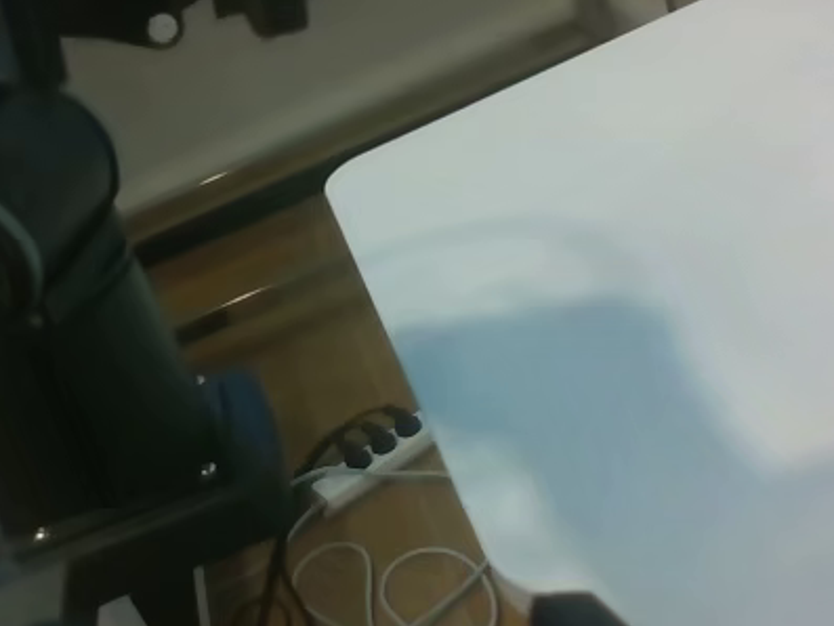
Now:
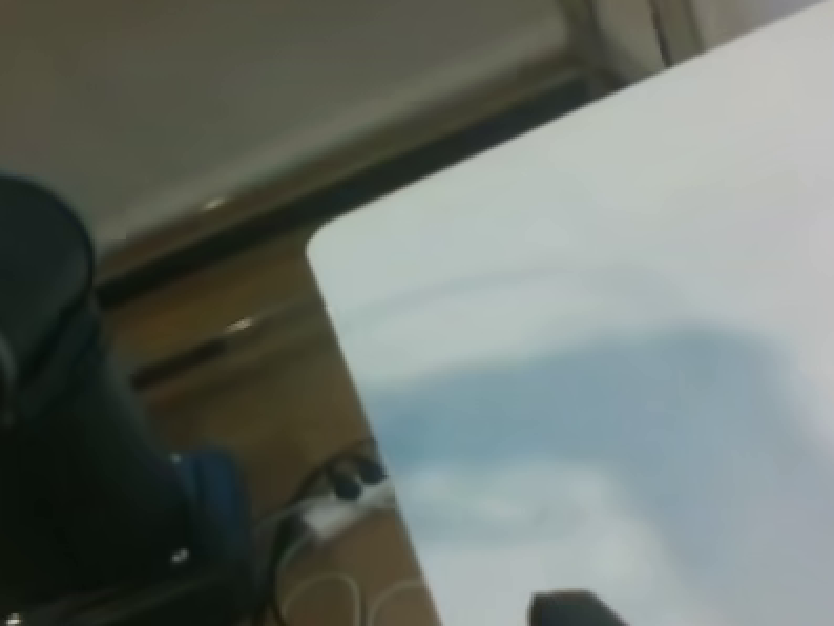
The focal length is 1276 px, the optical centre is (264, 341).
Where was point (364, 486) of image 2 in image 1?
[374, 455]
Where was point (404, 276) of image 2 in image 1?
[428, 206]
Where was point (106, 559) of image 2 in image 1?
[133, 473]
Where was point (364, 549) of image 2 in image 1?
[374, 519]
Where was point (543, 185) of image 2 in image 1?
[570, 115]
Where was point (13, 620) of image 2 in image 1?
[40, 534]
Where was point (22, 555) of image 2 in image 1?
[47, 468]
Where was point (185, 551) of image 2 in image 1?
[213, 466]
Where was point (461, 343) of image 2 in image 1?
[489, 267]
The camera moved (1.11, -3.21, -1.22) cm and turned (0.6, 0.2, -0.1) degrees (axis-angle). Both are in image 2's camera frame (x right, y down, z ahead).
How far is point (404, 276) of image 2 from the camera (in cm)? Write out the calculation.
Same point in image 1: (428, 206)
Lens distortion: small
Without the rotation = (428, 206) rotated by (-0.6, -0.2, 0.1) degrees = (424, 220)
Parallax in y = 220 − 276 = -56 px
Pixels from centre = 220 − 341 = -121 px
Depth = (focal length × move down − pixels from centre × move ahead) ÷ parallax = (1276 × (-3.21) − (-121) × (-1.22)) ÷ (-56) = (-4095.96 − 147.62) ÷ (-56) = -4243.58 ÷ (-56) = 75.8 cm
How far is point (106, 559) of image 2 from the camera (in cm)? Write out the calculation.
Same point in image 1: (133, 473)
Lens distortion: small
Without the rotation = (133, 473) rotated by (-0.6, -0.2, 0.1) degrees = (128, 486)
Parallax in y = 486 − 559 = -73 px
Pixels from centre = 486 − 341 = 145 px
Depth = (focal length × move down − pixels from centre × move ahead) ÷ parallax = (1276 × (-3.21) − 145 × (-1.22)) ÷ (-73) = (-4095.96 − (-176.9)) ÷ (-73) = -3919.06 ÷ (-73) = 53.7 cm
